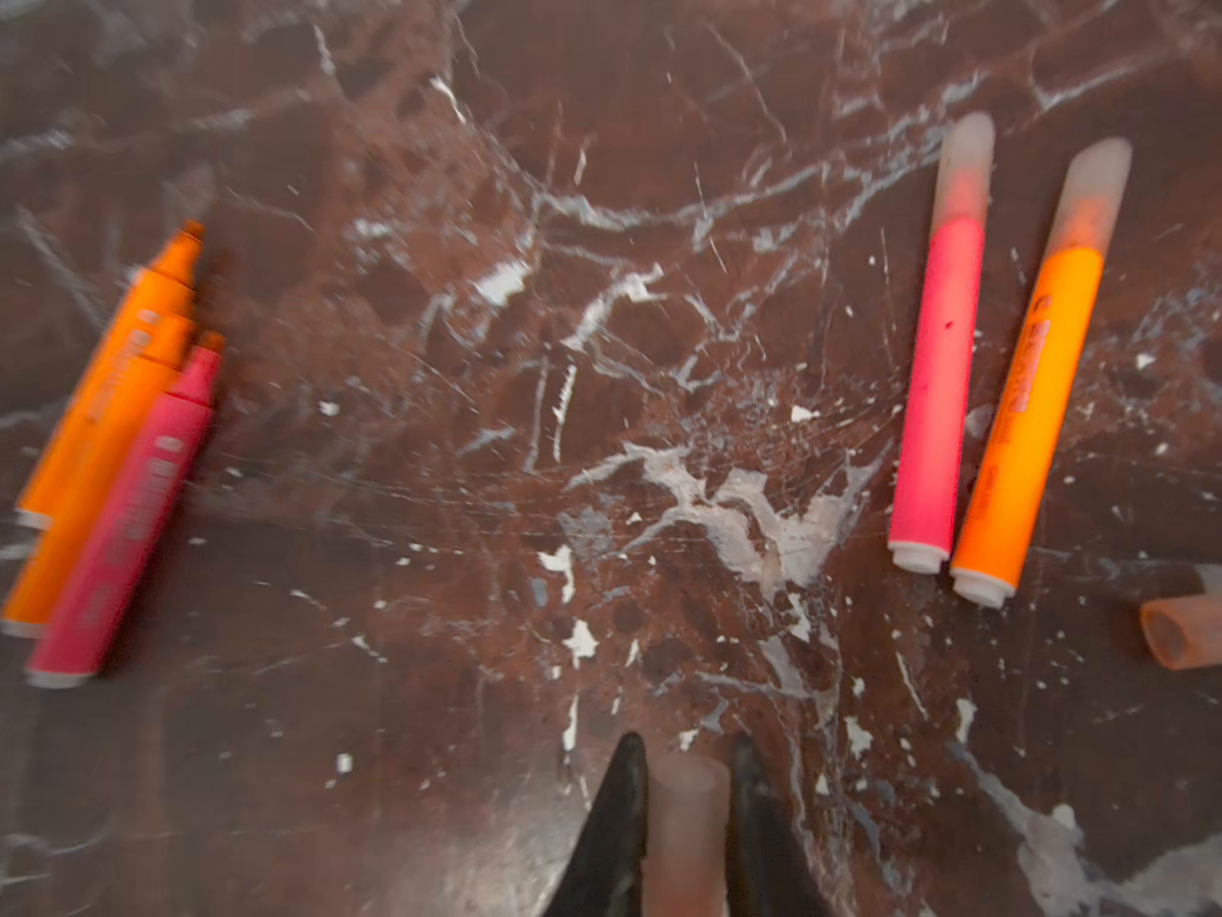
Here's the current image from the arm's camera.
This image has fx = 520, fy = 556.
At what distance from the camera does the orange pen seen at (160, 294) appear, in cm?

Around 20.4 cm.

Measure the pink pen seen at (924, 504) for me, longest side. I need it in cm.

I'd put the pink pen seen at (924, 504) at 13.6 cm.

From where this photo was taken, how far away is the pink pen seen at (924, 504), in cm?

The camera is 13.9 cm from the pink pen seen at (924, 504).

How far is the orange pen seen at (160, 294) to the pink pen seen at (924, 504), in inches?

Just about 11.4 in.

